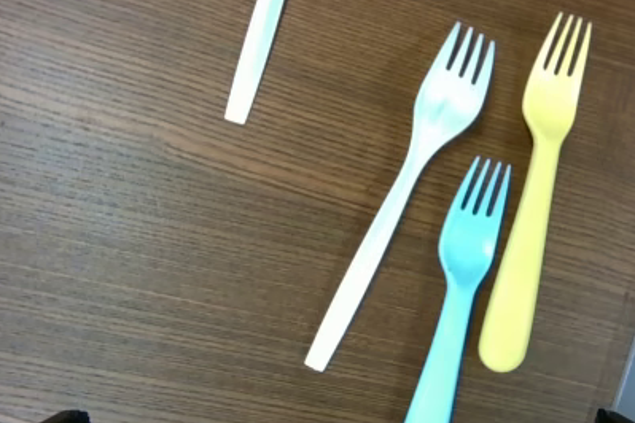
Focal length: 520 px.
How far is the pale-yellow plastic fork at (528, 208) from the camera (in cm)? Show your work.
Real size ~ 16.7 cm
Edges: (497, 371), (566, 18)
Apparent size = sqrt((566 - 497)**2 + (371 - 18)**2) = 360 px
Distance = focal length * real size / apparent size = 520 * 16.7 / 360 = 24.1 cm
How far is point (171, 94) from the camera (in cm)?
21.8
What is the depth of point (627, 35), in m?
0.24
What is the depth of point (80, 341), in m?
0.21
